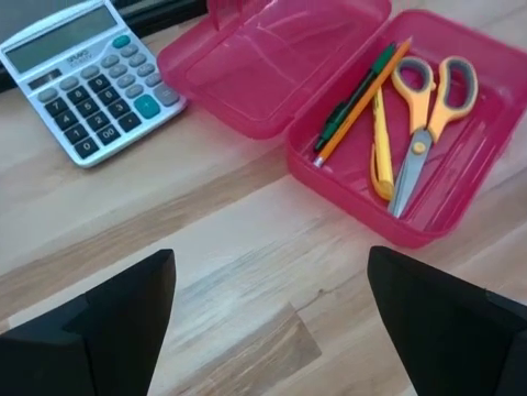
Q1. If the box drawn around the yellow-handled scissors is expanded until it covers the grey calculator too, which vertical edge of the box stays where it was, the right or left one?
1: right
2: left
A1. 1

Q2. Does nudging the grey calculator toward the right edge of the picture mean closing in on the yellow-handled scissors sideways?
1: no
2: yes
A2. 2

